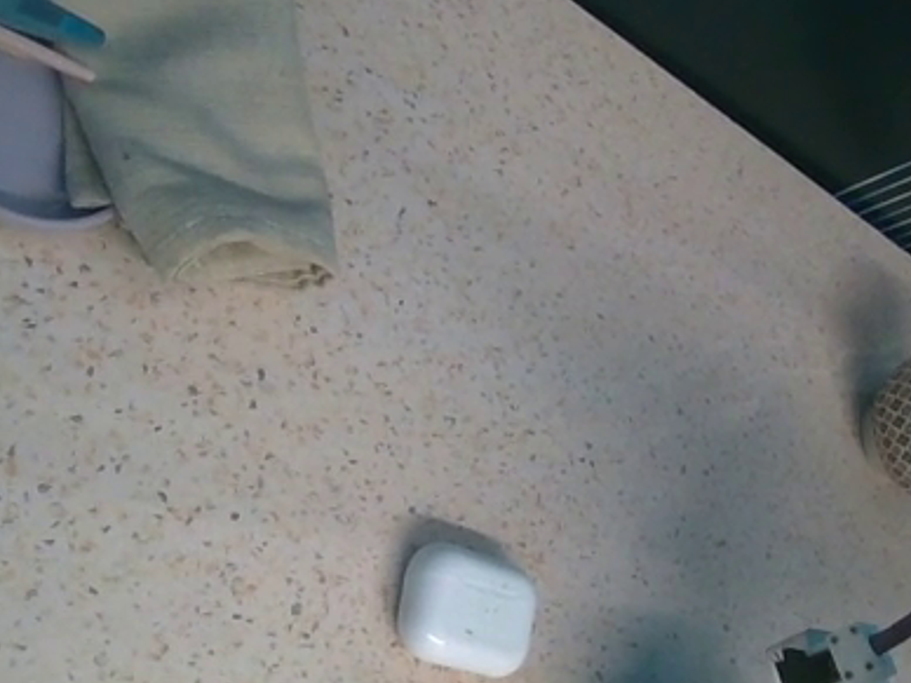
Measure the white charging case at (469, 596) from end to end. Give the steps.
Real span ≈ 4.3 cm
Edge pixels: (453, 668), (479, 554)
Apparent span = √((479 - 453)² + (668 - 554)²) = 117 px
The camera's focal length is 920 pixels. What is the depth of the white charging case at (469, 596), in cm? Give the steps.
Depth = focal length × real span / apparent span = 920 × 4.3 / 117 = 33.8 cm
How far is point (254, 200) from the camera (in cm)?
30.1
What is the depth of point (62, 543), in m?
0.272
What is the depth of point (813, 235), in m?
0.641
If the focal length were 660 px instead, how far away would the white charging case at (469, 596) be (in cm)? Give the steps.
Depth = focal length × real span / apparent span = 660 × 4.3 / 117 = 24.3 cm
